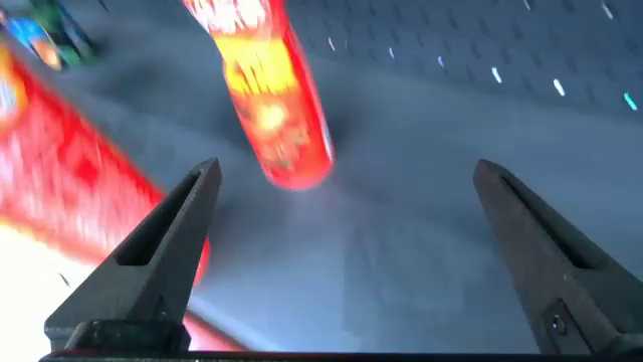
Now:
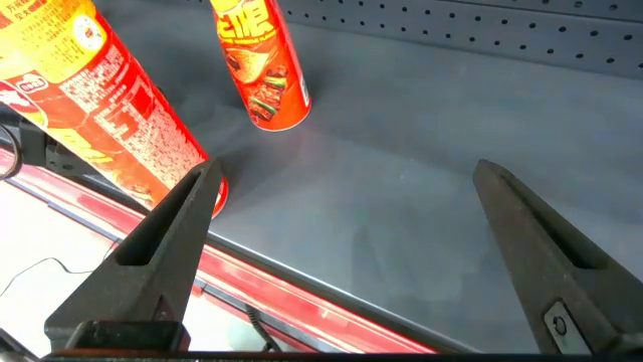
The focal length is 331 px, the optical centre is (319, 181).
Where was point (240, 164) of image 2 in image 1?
[244, 225]
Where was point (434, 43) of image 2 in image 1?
[479, 87]
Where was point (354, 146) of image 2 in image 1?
[383, 212]
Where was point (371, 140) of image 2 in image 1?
[404, 205]
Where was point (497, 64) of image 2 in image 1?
[558, 117]
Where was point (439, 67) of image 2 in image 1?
[486, 117]
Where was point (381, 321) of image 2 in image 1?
out of view
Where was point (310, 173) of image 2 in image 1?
[328, 245]
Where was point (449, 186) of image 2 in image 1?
[506, 278]
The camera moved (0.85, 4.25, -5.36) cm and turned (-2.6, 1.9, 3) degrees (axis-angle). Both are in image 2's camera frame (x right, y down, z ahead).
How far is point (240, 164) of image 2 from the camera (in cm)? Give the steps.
Same point in image 1: (244, 225)
Lens distortion: small
Without the rotation = (244, 225) rotated by (2.6, -1.9, -3) degrees = (235, 214)
Parallax in y = 214 - 164 = 50 px
Pixels from centre = 214 - 181 = 33 px
Depth = (focal length * move down - pixels from centre * move ahead) / parallax = (331 * 4.25 - 33 * (-5.36)) / 50 = (1406.75 - (-176.88)) / 50 = 1583.63 / 50 = 31.7 cm
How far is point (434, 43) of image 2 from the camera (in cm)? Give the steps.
Same point in image 1: (479, 87)
Lens distortion: small
Without the rotation = (479, 87) rotated by (2.6, -1.9, -3) degrees = (462, 64)
Parallax in x = 462 - 434 = 28 px
Pixels from centre = 462 - 319 = 143 px
Depth = (focal length * move right - pixels from centre * move ahead) / parallax = (331 * 0.85 - 143 * (-5.36)) / 28 = (281.35 - (-766.48)) / 28 = 1047.83 / 28 = 37.4 cm
